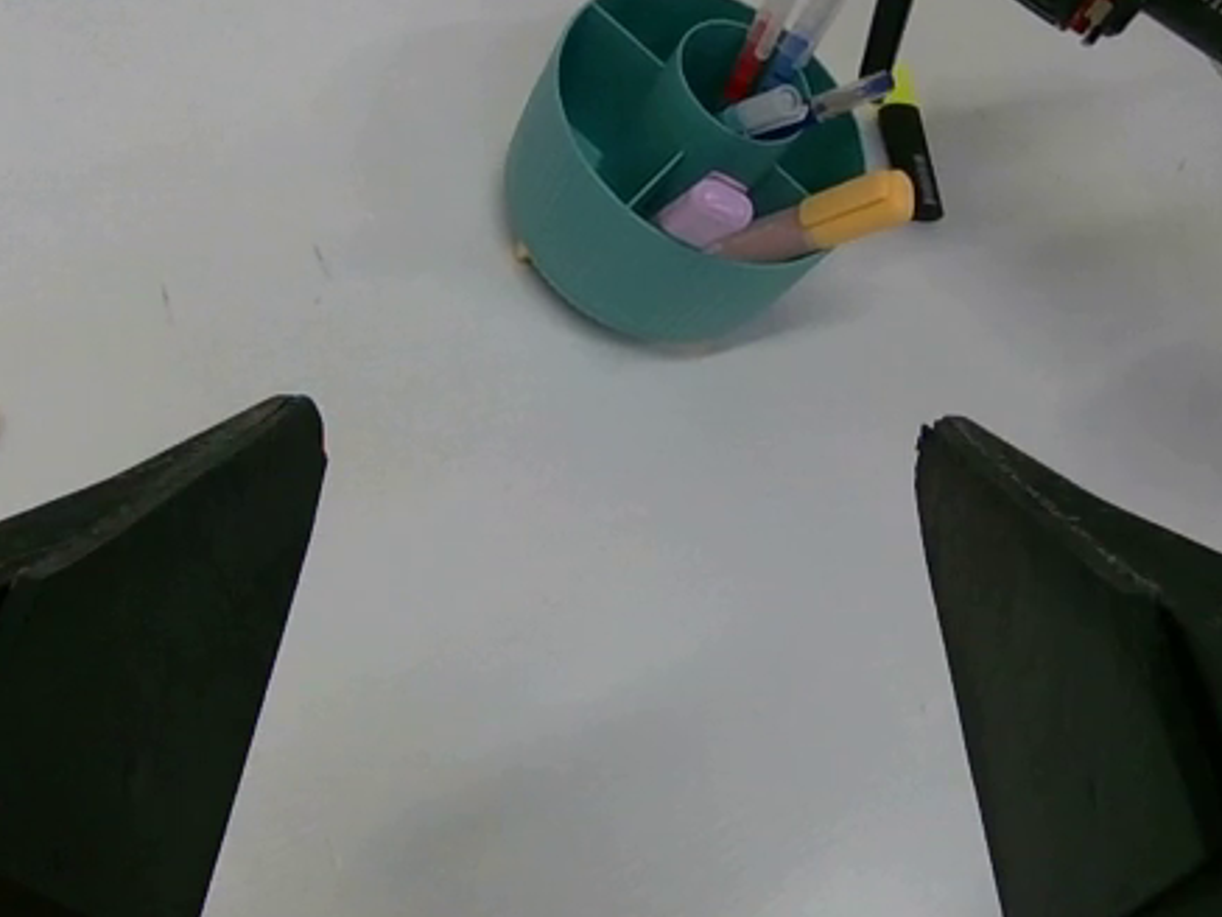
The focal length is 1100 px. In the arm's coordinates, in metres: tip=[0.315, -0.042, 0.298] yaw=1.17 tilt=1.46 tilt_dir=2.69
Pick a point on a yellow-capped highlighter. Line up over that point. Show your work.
Yellow-capped highlighter: at (871, 202)
Spot straight below the gripper: (308, 774)
Gap right in the image ≈ 0.164 m
Gap up in the image ≈ 0.205 m
Image right, in the arm's axes = (cos(yaw), sin(yaw)) = (cos(1.17), sin(1.17)) = (0.390, 0.921)
Image up, in the arm's axes = (-sin(yaw), cos(yaw)) = (-0.921, 0.390)
Move = gap right × image right + gap up × image up = 0.164 × (0.390, 0.921) + 0.205 × (-0.921, 0.390) = (-0.125, 0.231) m
Target = tip + move = (0.315, -0.042) + (-0.125, 0.231) = (0.190, 0.189) m
Distance to move = √((-0.125)² + 0.231²) = 0.263 m
Lined up already (within 0.02 m)? 0.263 ≥ 0.02, so no
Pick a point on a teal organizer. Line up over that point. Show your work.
Teal organizer: at (616, 132)
Spot straight below the gripper: (308, 774)
Gap right in the image ≈ 0.082 m
Gap up in the image ≈ 0.270 m
Image right, in the arm's axes = (cos(yaw), sin(yaw)) = (cos(1.17), sin(1.17)) = (0.390, 0.921)
Image up, in the arm's axes = (-sin(yaw), cos(yaw)) = (-0.921, 0.390)
Move = gap right × image right + gap up × image up = 0.082 × (0.390, 0.921) + 0.270 × (-0.921, 0.390) = (-0.217, 0.181) m
Target = tip + move = (0.315, -0.042) + (-0.217, 0.181) = (0.098, 0.139) m
Distance to move = √((-0.217)² + 0.181²) = 0.283 m
Lined up already (within 0.02 m)? 0.283 ≥ 0.02, so no
